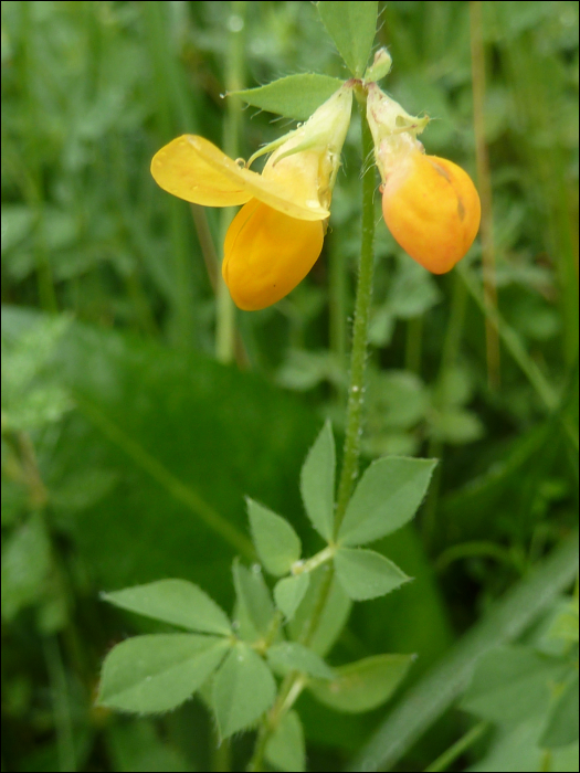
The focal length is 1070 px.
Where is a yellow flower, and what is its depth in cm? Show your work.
Location: (266, 200)
Edges: (224, 279), (346, 85)
Size in pixels = sqrt((346 - 224)^2 + (279 - 85)^2) = 229 px
Actual size: about 1.5 cm
Depth = focal length * actual size / size in pixels = 1070 * 1.5 / 229 = 7.0 cm
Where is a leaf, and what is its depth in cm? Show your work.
Location: (174, 605)
Edges: (103, 593), (229, 621)
Size in pixels = sqrt((229 - 103)^2 + (621 - 593)^2) = 129 px
Actual size: about 1.0 cm
Depth = focal length * actual size / size in pixels = 1070 * 1.0 / 129 = 8.3 cm
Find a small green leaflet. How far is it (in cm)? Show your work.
Location: (158, 670)
Edges: (99, 690), (229, 646)
Size in pixels = sqrt((229 - 99)^2 + (690 - 646)^2) = 137 px
Actual size: about 1.1 cm
Depth = focal length * actual size / size in pixels = 1070 * 1.1 / 137 = 8.6 cm
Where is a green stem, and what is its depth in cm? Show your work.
Location: (352, 437)
Edges: (259, 769), (364, 95)
Size in pixels = sqrt((364 - 259)^2 + (769 - 95)^2) = 682 px
Actual size: about 4.9 cm
Depth = focal length * actual size / size in pixels = 1070 * 4.9 / 682 = 7.7 cm
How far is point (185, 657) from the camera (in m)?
0.08
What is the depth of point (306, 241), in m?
0.07
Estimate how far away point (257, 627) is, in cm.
8.8
